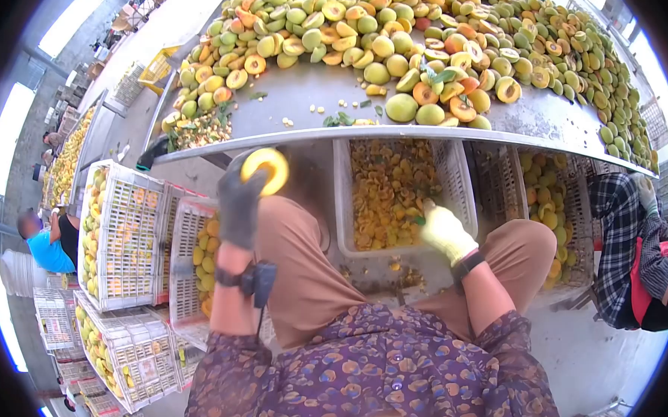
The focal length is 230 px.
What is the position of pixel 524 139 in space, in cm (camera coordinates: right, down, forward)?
(41.6, -15.4, 36.0)

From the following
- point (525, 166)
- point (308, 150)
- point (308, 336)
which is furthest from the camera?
point (308, 150)

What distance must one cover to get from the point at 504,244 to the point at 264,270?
43.4cm

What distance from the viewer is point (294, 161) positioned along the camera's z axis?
828mm

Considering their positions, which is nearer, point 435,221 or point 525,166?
point 435,221

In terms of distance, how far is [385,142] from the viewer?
0.88m

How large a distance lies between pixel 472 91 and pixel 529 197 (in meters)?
0.43

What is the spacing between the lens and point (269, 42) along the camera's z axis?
52.0 cm

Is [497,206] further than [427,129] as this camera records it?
Yes

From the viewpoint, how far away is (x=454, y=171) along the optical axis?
590mm

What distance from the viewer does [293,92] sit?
55.3cm

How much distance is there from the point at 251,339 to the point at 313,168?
662 millimetres

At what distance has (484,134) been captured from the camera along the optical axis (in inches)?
14.96

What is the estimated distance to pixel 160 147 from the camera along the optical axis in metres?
0.55

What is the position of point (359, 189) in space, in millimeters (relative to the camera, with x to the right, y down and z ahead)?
(87, -66, 807)

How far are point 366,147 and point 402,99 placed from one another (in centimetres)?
46.4

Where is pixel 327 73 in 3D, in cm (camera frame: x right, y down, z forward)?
(-1.9, -36.8, 55.5)

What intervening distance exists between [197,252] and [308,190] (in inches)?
19.29

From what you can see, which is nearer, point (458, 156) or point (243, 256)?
point (243, 256)

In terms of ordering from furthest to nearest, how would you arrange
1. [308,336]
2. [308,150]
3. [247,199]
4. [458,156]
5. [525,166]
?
[308,150]
[525,166]
[458,156]
[308,336]
[247,199]

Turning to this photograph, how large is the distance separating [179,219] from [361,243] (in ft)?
2.13

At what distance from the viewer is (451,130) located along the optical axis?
0.40m

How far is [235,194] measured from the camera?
0.959 ft
